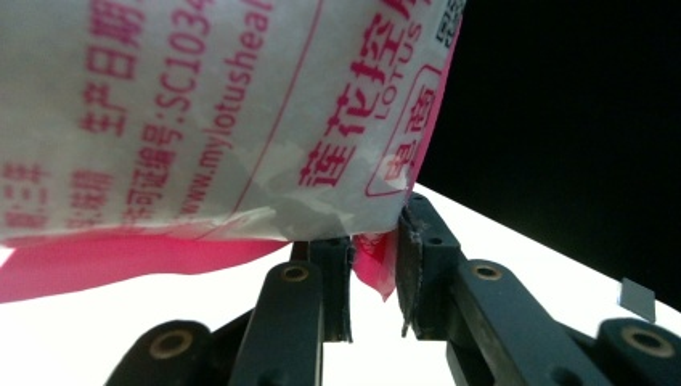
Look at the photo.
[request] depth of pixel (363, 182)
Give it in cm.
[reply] 7.2
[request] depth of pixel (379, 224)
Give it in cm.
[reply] 8.3
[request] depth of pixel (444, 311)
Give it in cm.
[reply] 7.9
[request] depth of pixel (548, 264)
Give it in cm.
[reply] 26.4
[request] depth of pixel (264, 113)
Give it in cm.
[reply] 5.2
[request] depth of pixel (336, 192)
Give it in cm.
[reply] 7.1
